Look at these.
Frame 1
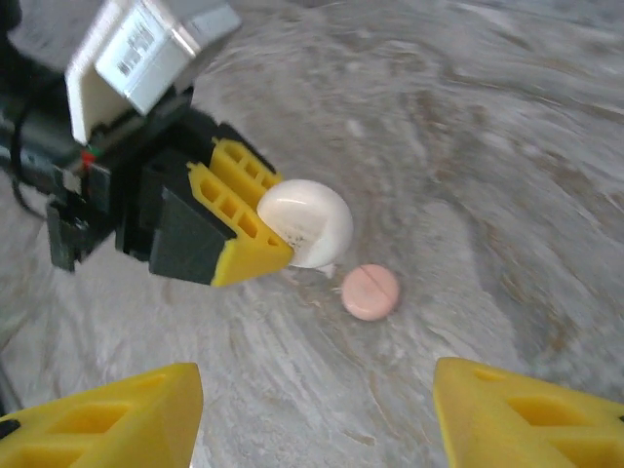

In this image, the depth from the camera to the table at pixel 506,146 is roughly 386 mm.
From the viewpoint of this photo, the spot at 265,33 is 594 mm away.
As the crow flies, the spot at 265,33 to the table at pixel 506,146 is 411 mm.
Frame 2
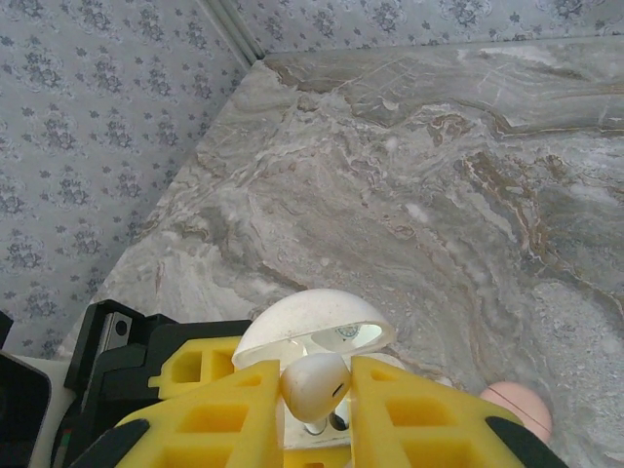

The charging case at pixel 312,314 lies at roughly 102 mm from the camera.
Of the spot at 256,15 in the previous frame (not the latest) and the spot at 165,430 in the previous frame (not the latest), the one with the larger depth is the spot at 256,15 in the previous frame (not the latest).
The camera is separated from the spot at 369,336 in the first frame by 326 mm.
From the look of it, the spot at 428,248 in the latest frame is 385 mm from the camera.
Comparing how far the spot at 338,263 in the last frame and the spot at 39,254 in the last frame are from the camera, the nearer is the spot at 338,263 in the last frame.
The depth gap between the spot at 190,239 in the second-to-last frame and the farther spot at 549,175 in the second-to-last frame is 189 mm.
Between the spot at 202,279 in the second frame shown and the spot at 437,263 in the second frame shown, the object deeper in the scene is the spot at 202,279 in the second frame shown.
